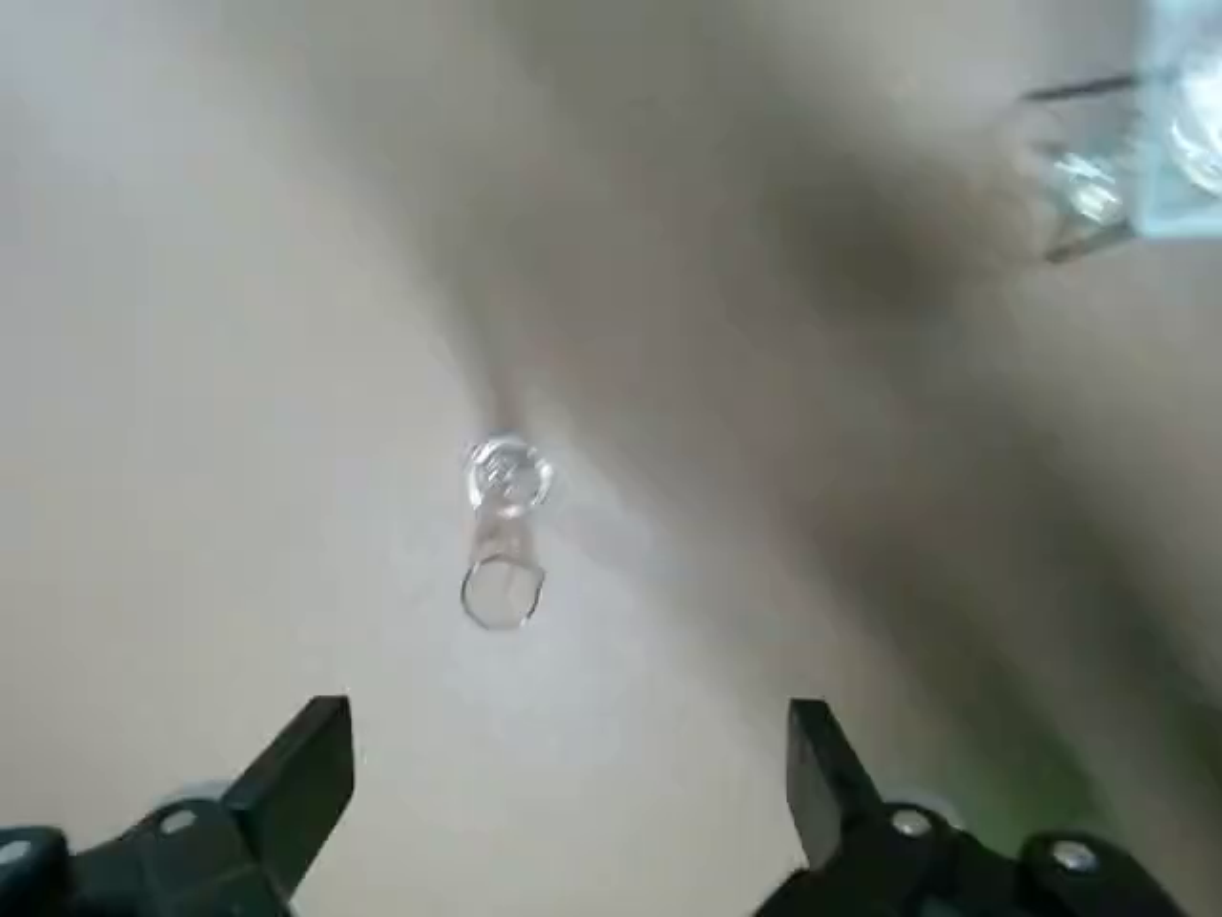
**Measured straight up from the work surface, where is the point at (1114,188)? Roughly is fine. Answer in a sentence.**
Relative to the work surface, the height of the point at (1114,188) is 45 mm.

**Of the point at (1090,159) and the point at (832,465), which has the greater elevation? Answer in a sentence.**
Of the point at (1090,159) and the point at (832,465), the point at (1090,159) is higher.

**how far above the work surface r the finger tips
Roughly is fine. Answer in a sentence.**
To bring its tips level with the work surface, the hand must descend 373 mm.

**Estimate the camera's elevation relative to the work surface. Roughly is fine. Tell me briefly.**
The camera is 517 mm above the work surface.

